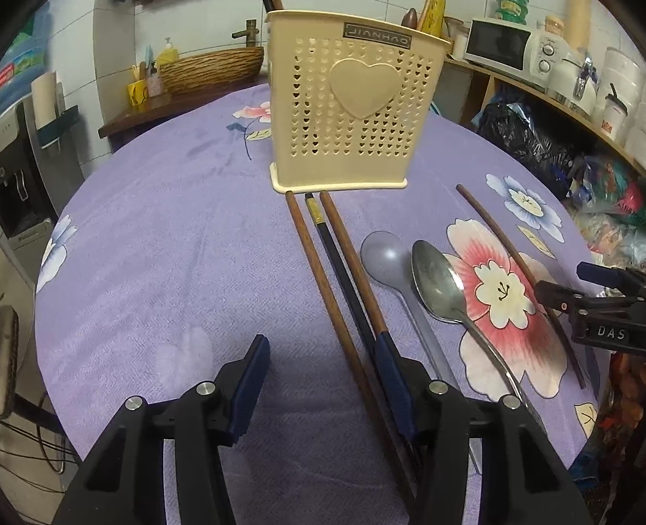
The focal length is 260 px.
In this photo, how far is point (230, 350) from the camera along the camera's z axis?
12.1 cm

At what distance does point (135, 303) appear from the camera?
13.1 cm

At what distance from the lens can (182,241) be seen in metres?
0.170

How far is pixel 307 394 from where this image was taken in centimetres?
11.0

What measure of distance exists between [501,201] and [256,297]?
11.91 inches

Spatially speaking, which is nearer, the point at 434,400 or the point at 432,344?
the point at 434,400

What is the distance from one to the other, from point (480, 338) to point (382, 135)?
17.3 cm

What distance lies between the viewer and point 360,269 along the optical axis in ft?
0.527

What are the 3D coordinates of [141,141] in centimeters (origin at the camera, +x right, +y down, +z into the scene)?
(-30.0, -20.4, 31.6)

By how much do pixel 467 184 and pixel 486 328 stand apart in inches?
7.97

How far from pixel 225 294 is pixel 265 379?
2.24 inches

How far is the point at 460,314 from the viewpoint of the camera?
0.470ft

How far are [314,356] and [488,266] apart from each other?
6.18 inches

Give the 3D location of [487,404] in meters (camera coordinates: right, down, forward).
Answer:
(0.057, 0.048, 0.065)

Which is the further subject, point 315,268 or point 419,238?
point 419,238

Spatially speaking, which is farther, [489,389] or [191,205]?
[191,205]

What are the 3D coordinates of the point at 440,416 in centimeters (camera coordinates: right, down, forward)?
(3.5, 4.5, 6.1)

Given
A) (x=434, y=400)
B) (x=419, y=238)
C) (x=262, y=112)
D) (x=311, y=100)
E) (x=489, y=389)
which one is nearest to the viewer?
(x=434, y=400)

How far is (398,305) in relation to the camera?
14.9 cm

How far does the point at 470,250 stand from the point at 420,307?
0.085m

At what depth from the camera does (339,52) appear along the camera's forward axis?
5.26 inches

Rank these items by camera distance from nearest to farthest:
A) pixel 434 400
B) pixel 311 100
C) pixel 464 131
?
pixel 434 400
pixel 311 100
pixel 464 131

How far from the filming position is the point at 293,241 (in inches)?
6.99
